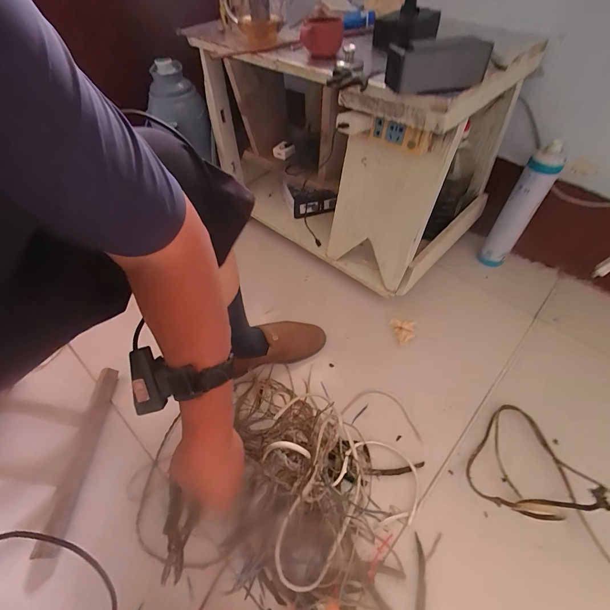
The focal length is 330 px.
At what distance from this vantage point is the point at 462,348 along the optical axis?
2.370 feet

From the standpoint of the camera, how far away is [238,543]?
20.30 inches

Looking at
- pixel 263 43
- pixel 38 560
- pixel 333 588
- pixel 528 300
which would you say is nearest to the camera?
pixel 333 588

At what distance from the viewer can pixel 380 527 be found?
53.2 cm

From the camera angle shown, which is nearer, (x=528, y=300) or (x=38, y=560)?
(x=38, y=560)

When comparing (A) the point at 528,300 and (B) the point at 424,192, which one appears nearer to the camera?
(B) the point at 424,192

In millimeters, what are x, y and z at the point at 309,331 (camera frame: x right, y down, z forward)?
(9, 59, 729)

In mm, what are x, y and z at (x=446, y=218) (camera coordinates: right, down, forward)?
(323, -199, 750)

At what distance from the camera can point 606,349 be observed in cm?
70.0

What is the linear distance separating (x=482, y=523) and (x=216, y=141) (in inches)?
39.17

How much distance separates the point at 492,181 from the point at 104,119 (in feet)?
2.84

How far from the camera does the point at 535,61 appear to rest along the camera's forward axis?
585mm

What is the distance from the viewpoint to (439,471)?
22.76 inches

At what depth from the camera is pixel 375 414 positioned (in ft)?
2.10

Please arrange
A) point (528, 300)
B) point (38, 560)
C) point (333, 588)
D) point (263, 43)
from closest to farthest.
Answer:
point (333, 588)
point (38, 560)
point (263, 43)
point (528, 300)

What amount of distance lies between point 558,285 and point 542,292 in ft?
0.16

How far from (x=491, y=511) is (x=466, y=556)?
0.260 feet

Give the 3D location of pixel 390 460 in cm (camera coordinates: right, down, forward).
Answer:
(15.4, 28.0, 59.1)

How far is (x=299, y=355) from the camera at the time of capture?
2.260 feet

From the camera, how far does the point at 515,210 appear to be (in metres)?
0.72

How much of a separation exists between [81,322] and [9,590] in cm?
46.0

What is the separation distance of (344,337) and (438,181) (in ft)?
1.24

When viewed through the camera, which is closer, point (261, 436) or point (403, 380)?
point (261, 436)
